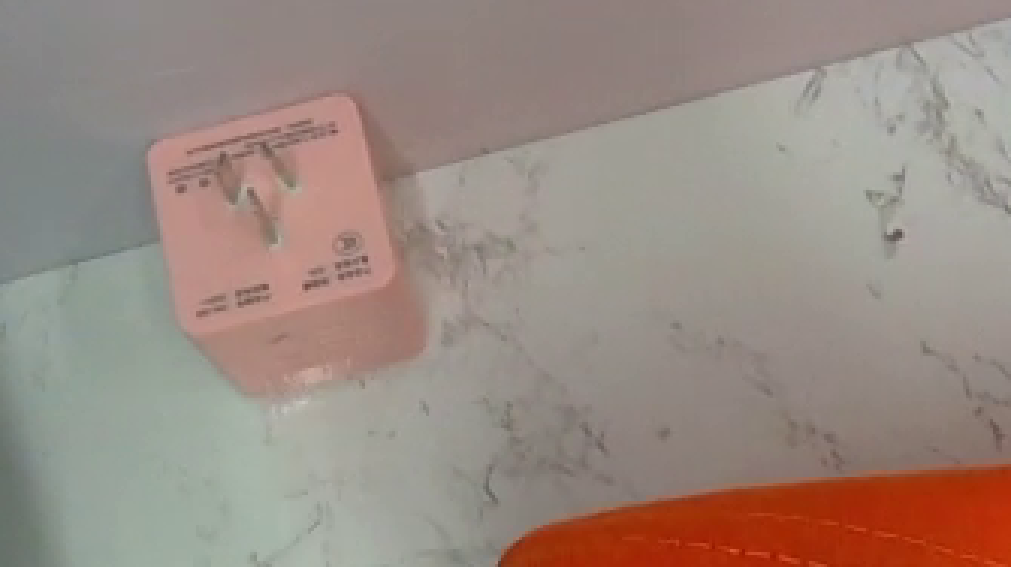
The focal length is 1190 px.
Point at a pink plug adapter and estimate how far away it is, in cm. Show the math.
Pixel: (285, 242)
Edge pixels: (250, 117), (319, 386)
Apparent size = √((319 - 250)² + (386 - 117)²) = 278 px
Actual size ≈ 8.0 cm
Distance from the camera = focal length · actual size / apparent size = 1190 · 8.0 / 278 = 34.2 cm
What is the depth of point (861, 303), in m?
0.364
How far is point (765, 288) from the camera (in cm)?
36.6
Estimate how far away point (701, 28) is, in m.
0.337
